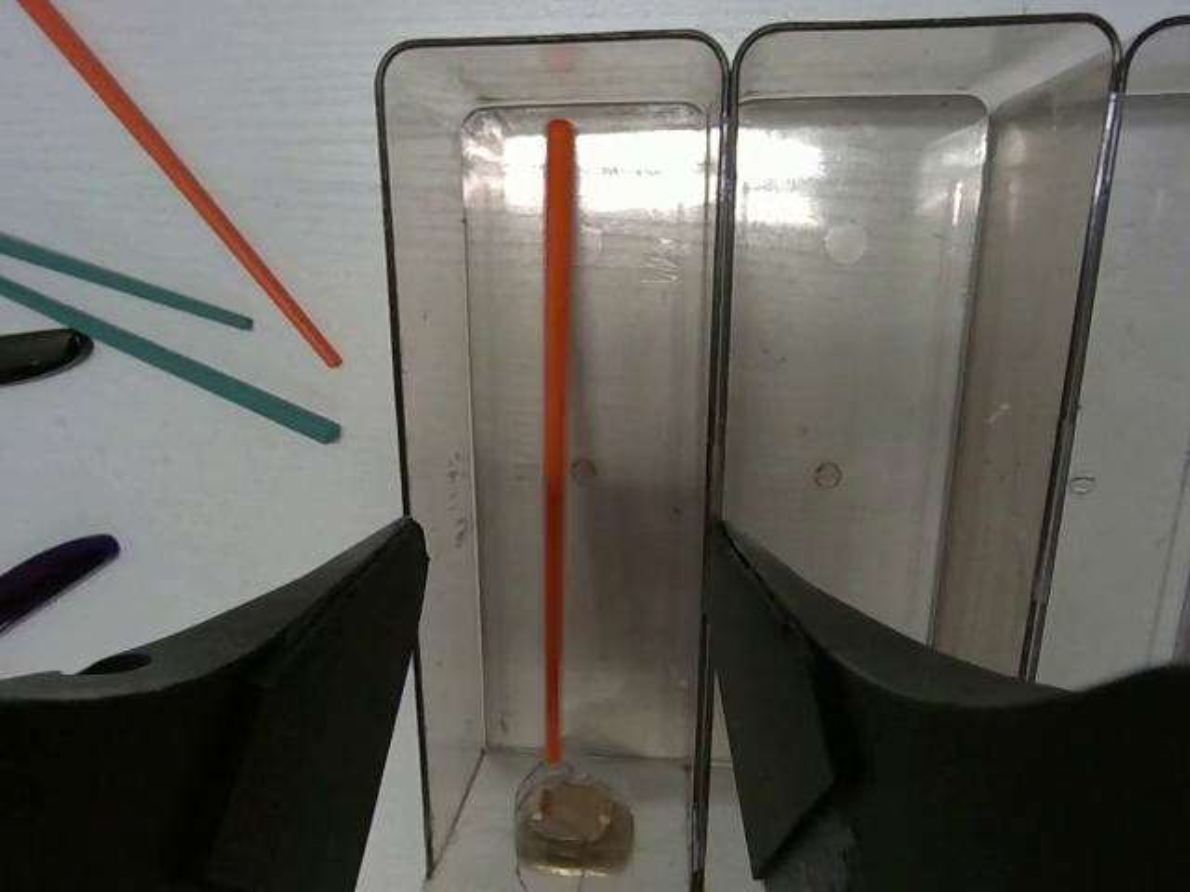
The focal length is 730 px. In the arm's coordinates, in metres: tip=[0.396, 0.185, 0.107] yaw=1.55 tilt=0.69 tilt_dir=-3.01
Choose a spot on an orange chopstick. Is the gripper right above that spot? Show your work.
Orange chopstick: pixel (553, 428)
Where the gripper would land: (611, 450)
Offset right in the picture ≈ -0.018 m
Offset up in the picture ≈ 0.008 m
Picture right, in the arm's axes = (cos(yaw), sin(yaw)) = (cos(1.55), sin(1.55)) = (0.021, 1.000)
Picture up, in the arm's axes = (-sin(yaw), cos(yaw)) = (-1.000, 0.021)
Move = offset right × picture right + offset up × picture up = -0.018 × (0.021, 1.000) + 0.008 × (-1.000, 0.021) = (-0.008, -0.018) m
Target = tip + move = (0.396, 0.185) + (-0.008, -0.018) = (0.388, 0.167) m
Distance to move = √((-0.008)² + (-0.018)²) = 0.01970 m
Lined up (within 0.02 m)? 0.01970 < 0.02, so yes
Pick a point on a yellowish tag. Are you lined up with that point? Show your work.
Yellowish tag: pixel (575, 820)
Where the gripper would land: (611, 450)
Offset right in the picture ≈ -0.008 m
Offset up in the picture ≈ -0.120 m
Picture right, in the arm's axes = (cos(yaw), sin(yaw)) = (cos(1.55), sin(1.55)) = (0.021, 1.000)
Picture up, in the arm's axes = (-sin(yaw), cos(yaw)) = (-1.000, 0.021)
Move = offset right × picture right + offset up × picture up = -0.008 × (0.021, 1.000) + (-0.120) × (-1.000, 0.021) = (0.120, -0.011) m
Target = tip + move = (0.396, 0.185) + (0.120, -0.011) = (0.516, 0.174) m
Distance to move = √(0.120² + (-0.011)²) = 0.121 m
Lined up (within 0.02 m)? 0.121 ≥ 0.02, so no
